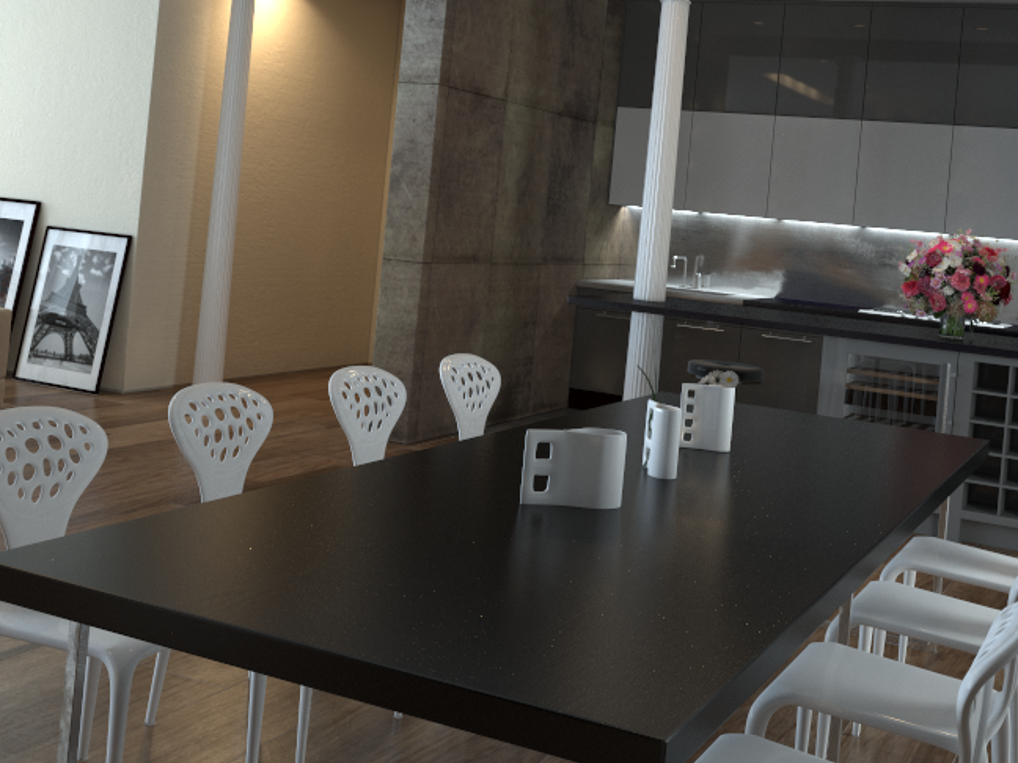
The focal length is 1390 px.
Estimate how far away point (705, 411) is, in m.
4.039
